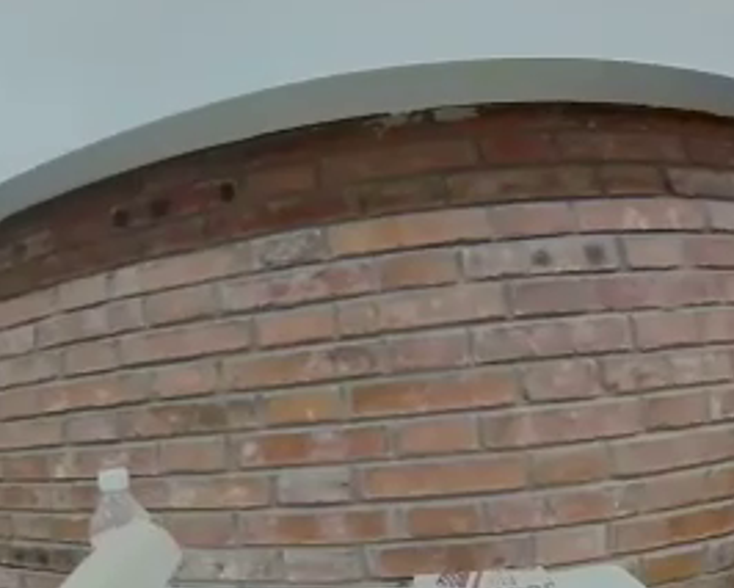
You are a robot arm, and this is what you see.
[request] what is distance of pixel column 462, row 418 to the camera
Use centimeters.
[reply] 55.6 cm.
[request] More than 30 cm between the camera and pixel column 671, row 313? Reply YES or NO.
[reply] YES.
[request] What's the distance to pixel column 498, row 407 from the camera position? Use centimeters.
[reply] 55.9 cm.
